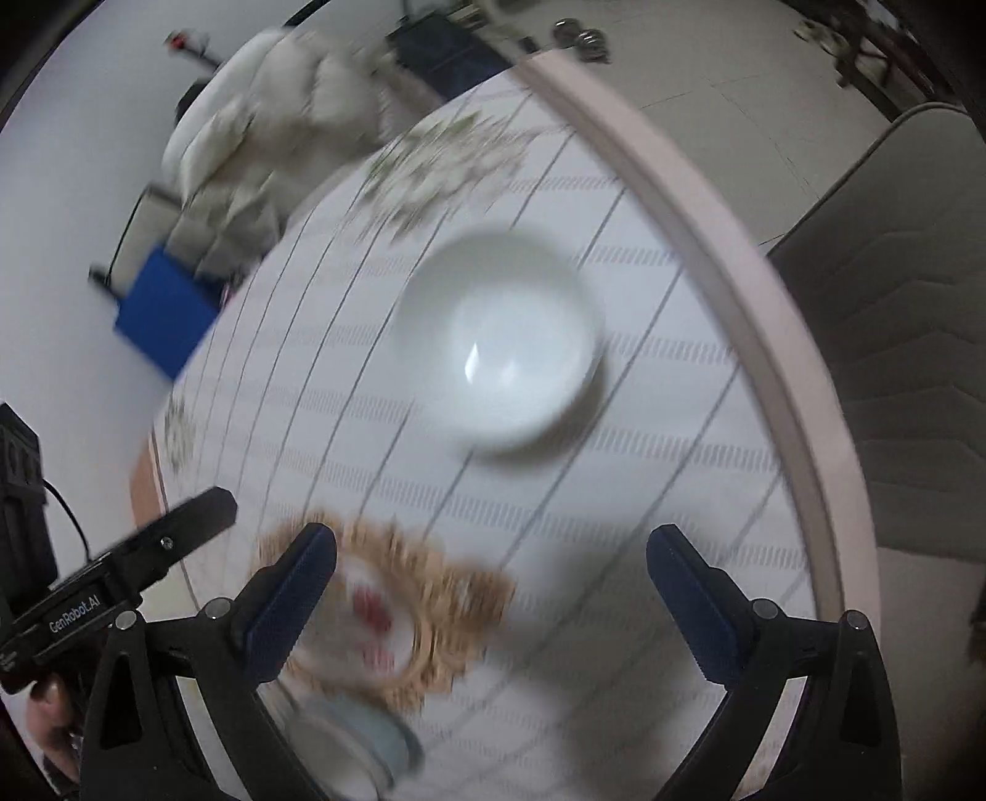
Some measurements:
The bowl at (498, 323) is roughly 12 centimetres across.
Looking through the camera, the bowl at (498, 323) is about 24 centimetres away.
